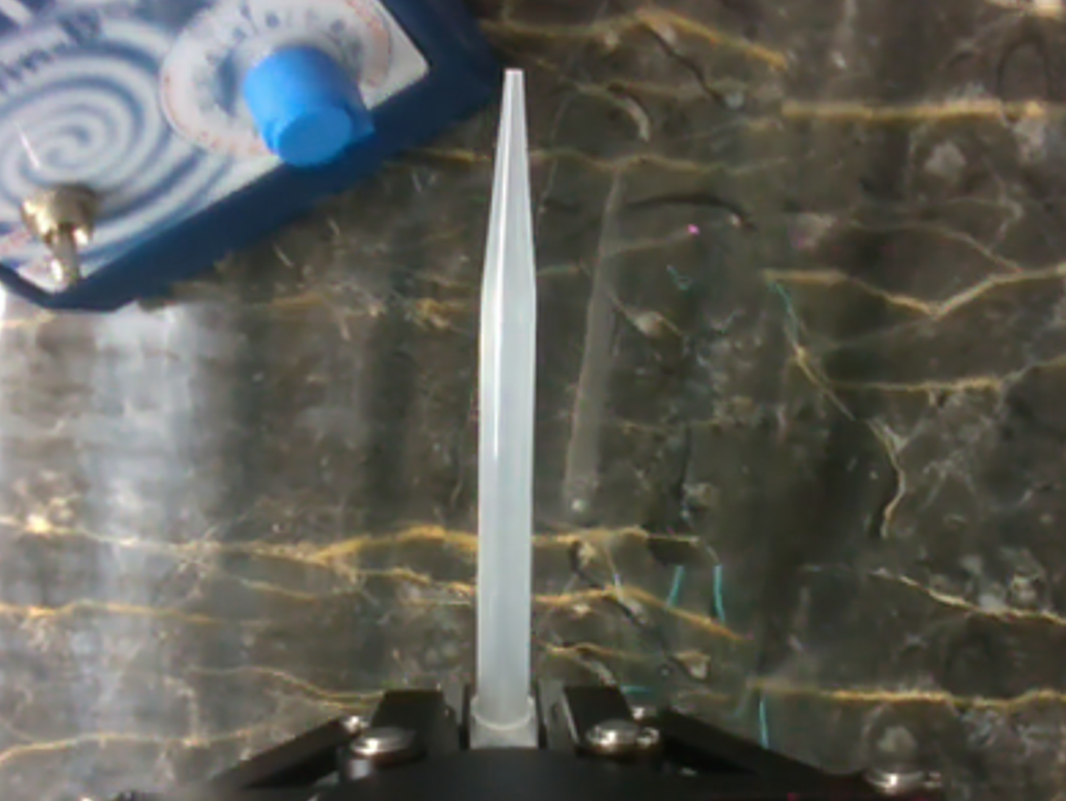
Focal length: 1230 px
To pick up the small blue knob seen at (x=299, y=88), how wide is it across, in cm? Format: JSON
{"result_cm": 2.2}
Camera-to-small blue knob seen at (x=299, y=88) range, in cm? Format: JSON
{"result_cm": 24.6}
